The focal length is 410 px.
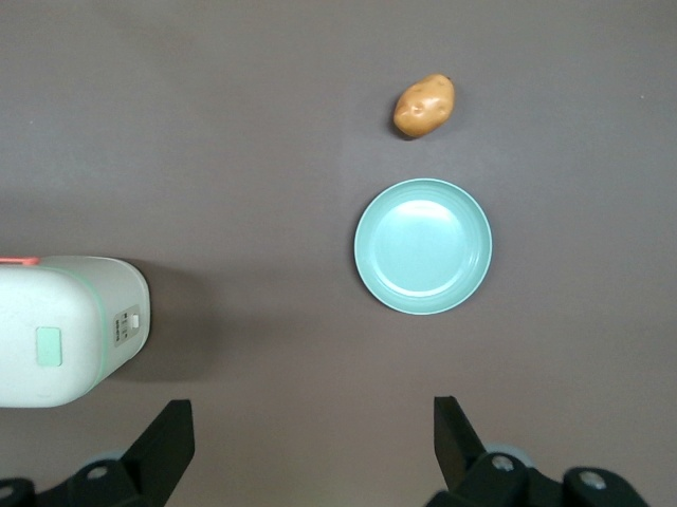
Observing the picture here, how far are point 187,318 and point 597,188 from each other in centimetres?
64.8

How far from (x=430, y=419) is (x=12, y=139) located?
0.761m

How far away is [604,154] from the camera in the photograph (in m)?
0.597

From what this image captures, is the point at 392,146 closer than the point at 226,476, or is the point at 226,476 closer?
the point at 392,146

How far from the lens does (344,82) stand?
23.13 inches

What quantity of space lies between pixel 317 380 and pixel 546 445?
380 mm

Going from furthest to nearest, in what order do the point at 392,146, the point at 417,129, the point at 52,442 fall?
the point at 52,442
the point at 392,146
the point at 417,129

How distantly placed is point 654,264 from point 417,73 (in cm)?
46.1

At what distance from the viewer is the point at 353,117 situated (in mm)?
593

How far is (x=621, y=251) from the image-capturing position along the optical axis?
24.10 inches

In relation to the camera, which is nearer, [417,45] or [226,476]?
[417,45]

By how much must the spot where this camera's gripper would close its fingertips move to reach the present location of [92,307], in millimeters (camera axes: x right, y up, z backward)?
(-277, -8, -308)

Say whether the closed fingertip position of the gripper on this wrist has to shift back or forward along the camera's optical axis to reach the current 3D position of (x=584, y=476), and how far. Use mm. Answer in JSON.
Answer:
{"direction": "back", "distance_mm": 66}

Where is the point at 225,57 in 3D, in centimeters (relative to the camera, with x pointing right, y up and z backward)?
(-16.9, 28.4, -58.4)

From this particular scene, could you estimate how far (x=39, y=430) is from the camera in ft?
2.117

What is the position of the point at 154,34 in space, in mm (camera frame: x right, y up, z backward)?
(-271, 317, -581)

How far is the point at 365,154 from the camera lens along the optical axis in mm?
598

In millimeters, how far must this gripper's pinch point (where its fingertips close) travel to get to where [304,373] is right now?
499

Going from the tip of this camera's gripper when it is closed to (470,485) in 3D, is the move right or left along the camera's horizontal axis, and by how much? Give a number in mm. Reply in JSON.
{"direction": "right", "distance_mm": 37}

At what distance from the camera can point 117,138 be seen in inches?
23.49

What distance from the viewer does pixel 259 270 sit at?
2.023ft

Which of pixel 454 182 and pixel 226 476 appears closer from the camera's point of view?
pixel 454 182

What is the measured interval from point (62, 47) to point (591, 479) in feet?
2.494

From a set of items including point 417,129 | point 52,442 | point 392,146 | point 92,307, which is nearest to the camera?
point 92,307

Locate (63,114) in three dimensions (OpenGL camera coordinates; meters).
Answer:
(-0.410, 0.206, -0.593)

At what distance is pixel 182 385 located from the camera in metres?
0.636

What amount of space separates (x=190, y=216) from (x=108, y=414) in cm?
34.7
